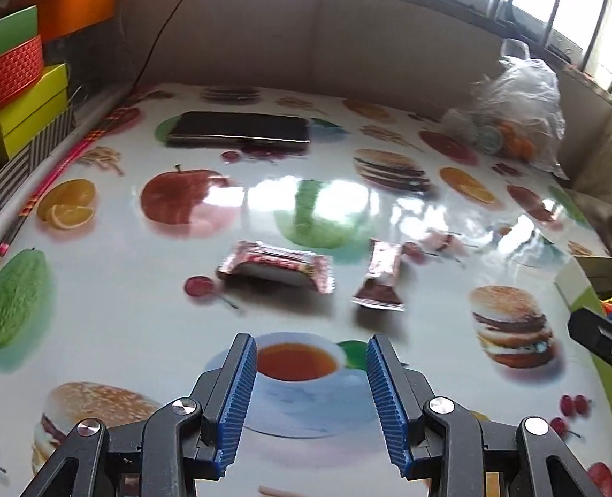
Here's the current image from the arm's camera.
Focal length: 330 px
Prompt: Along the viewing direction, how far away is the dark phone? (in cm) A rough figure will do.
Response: Approximately 36 centimeters.

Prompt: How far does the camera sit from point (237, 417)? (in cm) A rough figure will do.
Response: Approximately 8 centimeters.

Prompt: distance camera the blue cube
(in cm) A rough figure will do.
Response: I don't see a blue cube.

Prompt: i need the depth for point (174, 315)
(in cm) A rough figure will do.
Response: Approximately 19 centimeters.

